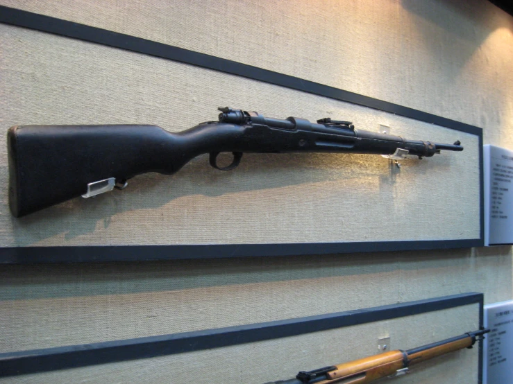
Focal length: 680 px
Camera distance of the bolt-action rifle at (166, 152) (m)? 1.35 m.
